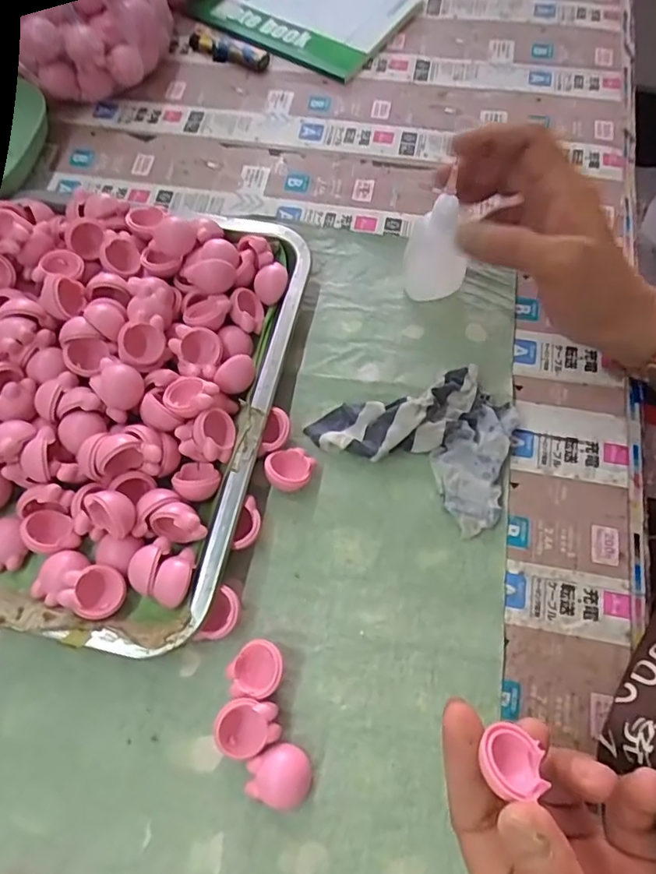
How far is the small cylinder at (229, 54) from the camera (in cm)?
52.8
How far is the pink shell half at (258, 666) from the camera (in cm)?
31.5
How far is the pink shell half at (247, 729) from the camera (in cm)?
30.2
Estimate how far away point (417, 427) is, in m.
0.348
